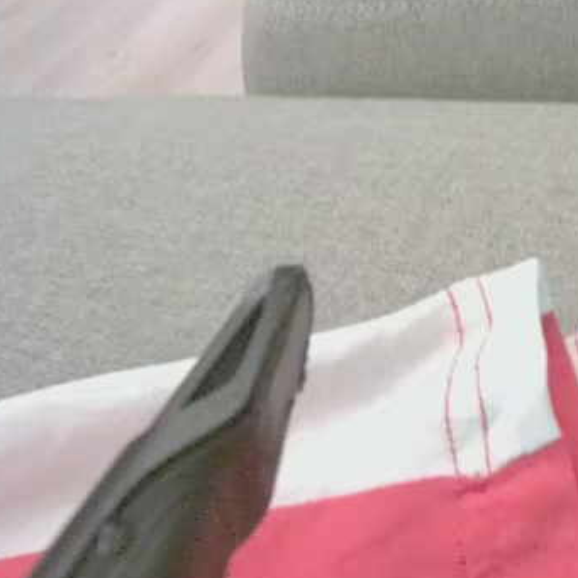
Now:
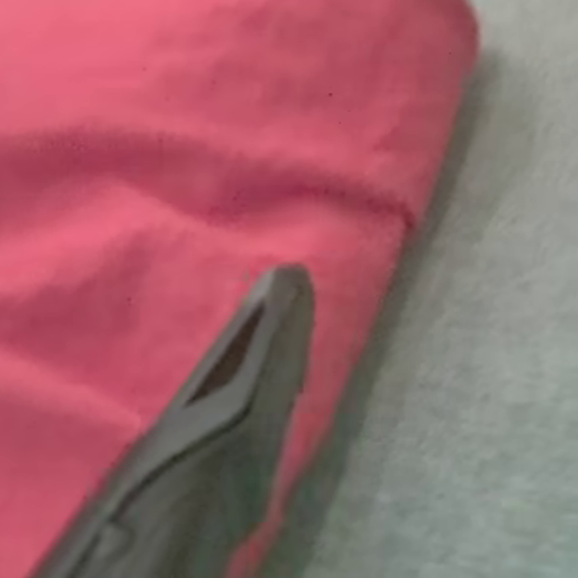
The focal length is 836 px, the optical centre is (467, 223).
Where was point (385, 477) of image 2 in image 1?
out of view
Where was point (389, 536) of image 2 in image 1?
out of view
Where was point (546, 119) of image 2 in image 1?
out of view
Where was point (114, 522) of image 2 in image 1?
on the gripper
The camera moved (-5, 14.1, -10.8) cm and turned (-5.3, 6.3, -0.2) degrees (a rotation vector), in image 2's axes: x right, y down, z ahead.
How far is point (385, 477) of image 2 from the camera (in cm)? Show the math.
Same point in image 1: out of view, so can't triangulate
Depth ≈ 14.3 cm
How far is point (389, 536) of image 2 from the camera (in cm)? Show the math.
Same point in image 1: out of view, so can't triangulate
Depth ≈ 13.7 cm
